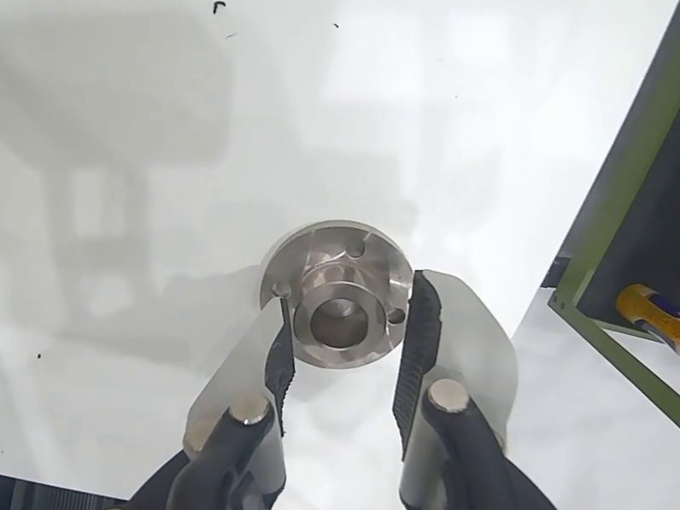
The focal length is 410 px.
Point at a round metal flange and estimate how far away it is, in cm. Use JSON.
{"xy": [344, 278], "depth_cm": 13.1}
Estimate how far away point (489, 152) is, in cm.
13.0
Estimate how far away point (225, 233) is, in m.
0.14
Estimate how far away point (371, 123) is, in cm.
12.6
